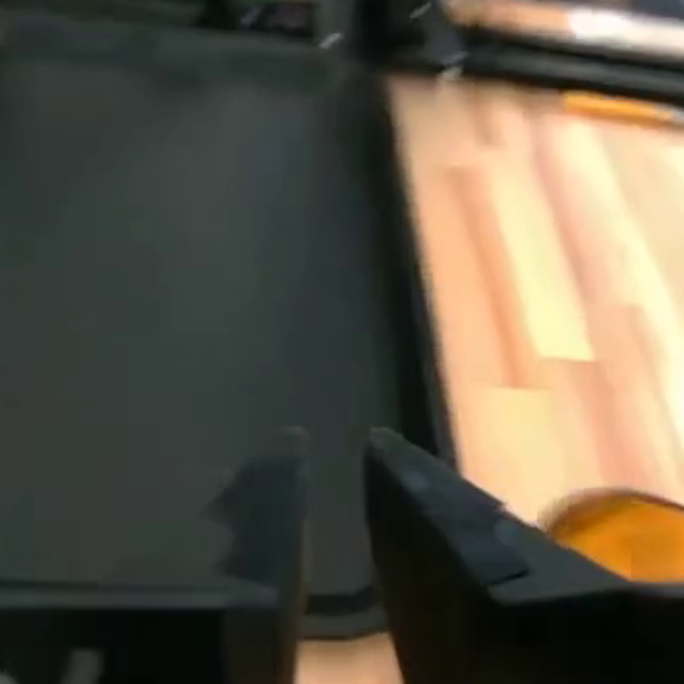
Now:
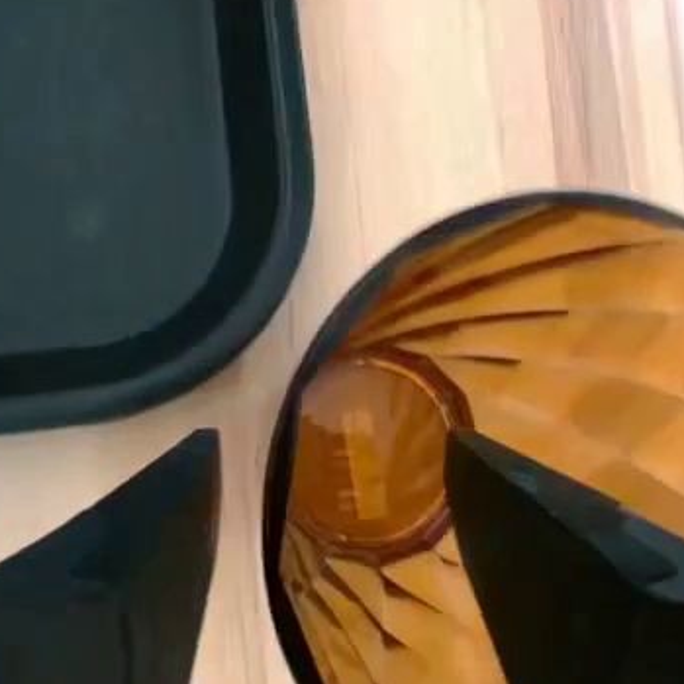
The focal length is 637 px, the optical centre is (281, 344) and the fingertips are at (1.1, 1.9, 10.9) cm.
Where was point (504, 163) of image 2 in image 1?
[569, 477]
